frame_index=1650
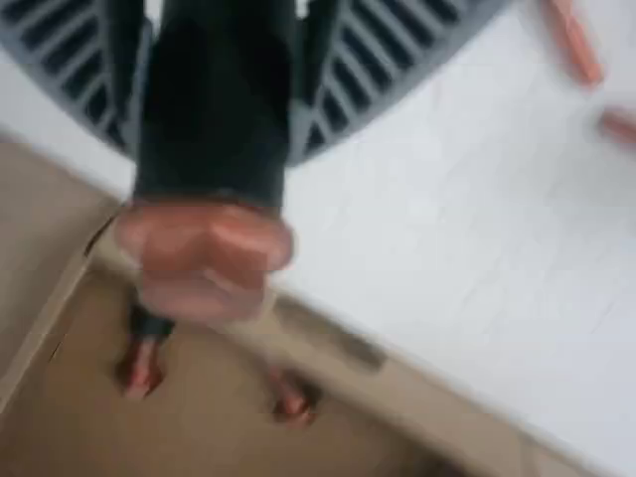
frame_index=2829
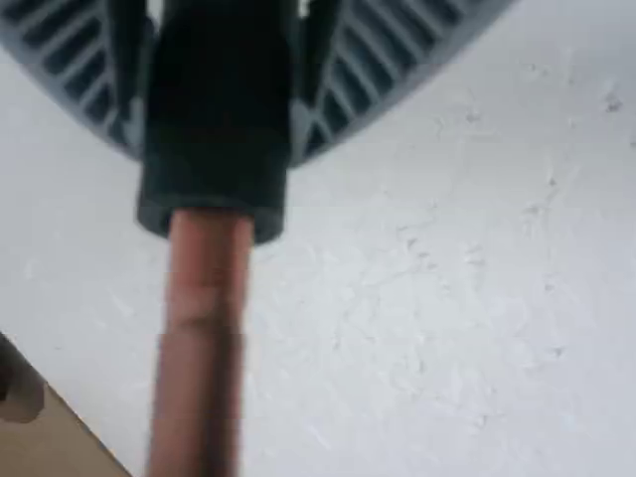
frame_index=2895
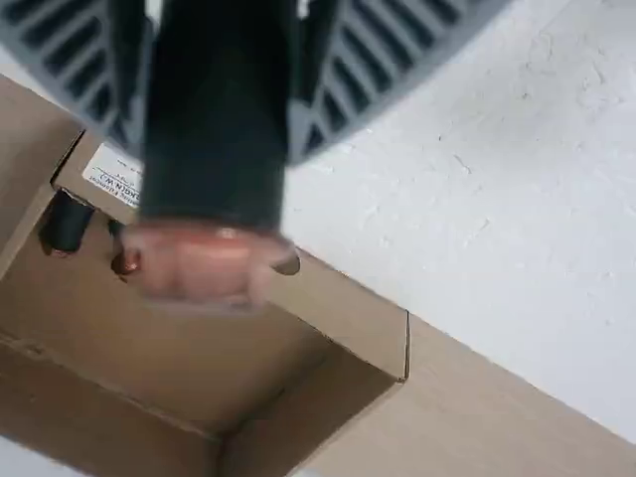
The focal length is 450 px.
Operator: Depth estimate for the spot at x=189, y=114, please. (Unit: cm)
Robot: 5.8 cm
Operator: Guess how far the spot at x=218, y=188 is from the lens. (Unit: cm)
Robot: 5.6 cm
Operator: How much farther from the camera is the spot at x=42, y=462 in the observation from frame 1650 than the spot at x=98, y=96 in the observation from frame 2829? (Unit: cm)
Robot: 17.7 cm
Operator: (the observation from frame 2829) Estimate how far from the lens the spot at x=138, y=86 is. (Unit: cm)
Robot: 8.3 cm
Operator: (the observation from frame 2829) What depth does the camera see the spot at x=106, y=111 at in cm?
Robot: 8.6 cm
